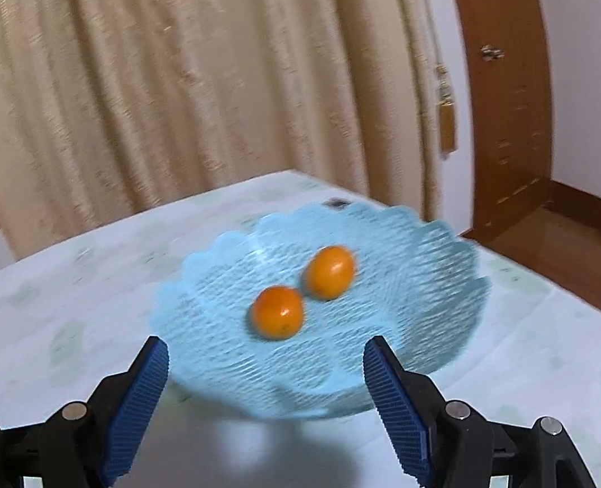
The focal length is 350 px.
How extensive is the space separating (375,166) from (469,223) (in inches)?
31.19

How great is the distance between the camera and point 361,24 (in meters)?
0.77

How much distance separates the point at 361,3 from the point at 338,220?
754 mm

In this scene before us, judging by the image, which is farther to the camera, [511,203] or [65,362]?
[511,203]

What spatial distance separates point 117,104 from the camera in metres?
0.55

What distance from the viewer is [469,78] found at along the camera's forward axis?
118.8 centimetres

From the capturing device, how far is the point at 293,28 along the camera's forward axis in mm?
711

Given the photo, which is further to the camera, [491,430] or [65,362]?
[65,362]

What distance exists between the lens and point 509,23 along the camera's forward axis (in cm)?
122.8

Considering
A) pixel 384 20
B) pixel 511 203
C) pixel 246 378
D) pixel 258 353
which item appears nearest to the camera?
pixel 246 378

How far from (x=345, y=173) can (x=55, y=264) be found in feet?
2.37

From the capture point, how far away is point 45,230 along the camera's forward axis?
629 millimetres

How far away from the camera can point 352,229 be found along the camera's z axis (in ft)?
0.98

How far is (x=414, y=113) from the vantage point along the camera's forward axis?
2.911ft

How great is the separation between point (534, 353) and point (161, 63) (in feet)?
2.58

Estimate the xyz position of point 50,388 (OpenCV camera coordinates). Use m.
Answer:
(-0.207, 0.122, 0.215)

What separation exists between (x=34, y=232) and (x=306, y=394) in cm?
74.6

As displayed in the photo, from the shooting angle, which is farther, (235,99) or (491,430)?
(235,99)

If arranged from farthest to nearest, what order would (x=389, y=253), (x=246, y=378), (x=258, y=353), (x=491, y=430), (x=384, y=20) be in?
(x=384, y=20), (x=389, y=253), (x=258, y=353), (x=246, y=378), (x=491, y=430)

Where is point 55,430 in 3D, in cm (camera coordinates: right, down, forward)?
(-5.5, 4.3, 5.6)

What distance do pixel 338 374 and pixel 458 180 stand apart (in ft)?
4.41

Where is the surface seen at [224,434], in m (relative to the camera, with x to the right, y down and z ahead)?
(-0.042, 0.112, 0.178)

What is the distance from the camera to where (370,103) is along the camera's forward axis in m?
0.87
